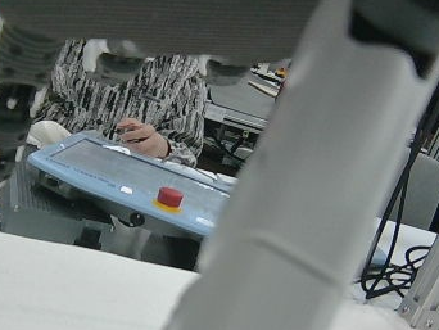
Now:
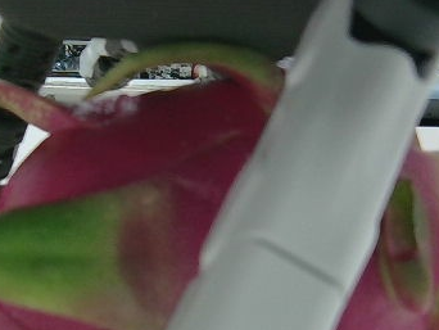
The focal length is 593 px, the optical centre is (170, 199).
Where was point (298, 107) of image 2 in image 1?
moved
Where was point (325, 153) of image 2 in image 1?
moved
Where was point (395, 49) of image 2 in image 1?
on the gripper
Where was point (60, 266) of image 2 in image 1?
out of view
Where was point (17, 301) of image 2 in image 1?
out of view
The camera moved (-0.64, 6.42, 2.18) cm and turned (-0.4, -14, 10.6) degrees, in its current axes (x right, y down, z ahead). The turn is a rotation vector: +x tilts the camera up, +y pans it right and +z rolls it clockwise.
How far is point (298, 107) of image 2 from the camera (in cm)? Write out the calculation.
Same point in image 1: it moved, so can't triangulate
Depth ≈ 7.0 cm
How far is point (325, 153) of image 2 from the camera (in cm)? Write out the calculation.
Same point in image 1: it moved, so can't triangulate
Depth ≈ 6.8 cm
